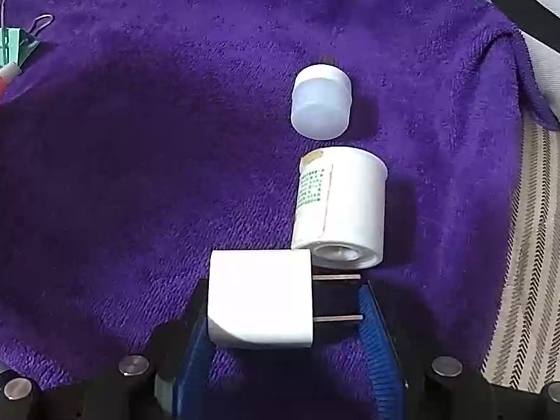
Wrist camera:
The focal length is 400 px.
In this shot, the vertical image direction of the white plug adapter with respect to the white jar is down.
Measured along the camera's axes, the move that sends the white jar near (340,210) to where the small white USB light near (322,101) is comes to 0 cm left, 4 cm up and 3 cm forward.
